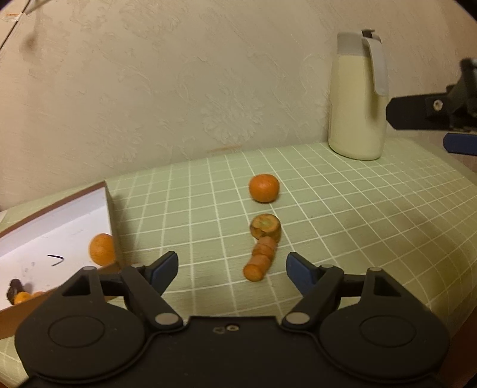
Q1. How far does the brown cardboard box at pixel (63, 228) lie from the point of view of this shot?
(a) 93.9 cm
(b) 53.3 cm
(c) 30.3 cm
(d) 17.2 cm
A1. (c) 30.3 cm

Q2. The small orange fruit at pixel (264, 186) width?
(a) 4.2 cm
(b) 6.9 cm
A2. (a) 4.2 cm

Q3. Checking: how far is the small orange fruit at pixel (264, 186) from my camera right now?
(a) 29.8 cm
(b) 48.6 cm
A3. (a) 29.8 cm

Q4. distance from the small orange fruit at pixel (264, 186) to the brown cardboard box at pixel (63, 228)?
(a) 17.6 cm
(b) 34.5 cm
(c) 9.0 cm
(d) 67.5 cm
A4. (b) 34.5 cm

